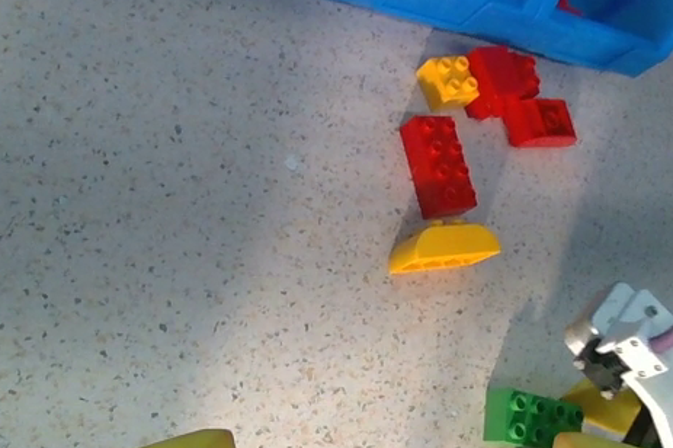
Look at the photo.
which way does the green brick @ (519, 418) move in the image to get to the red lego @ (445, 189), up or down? up
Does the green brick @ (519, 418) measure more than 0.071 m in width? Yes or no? no
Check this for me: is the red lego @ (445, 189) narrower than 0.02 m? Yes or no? no
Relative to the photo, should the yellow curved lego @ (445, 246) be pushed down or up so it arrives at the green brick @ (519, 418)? down
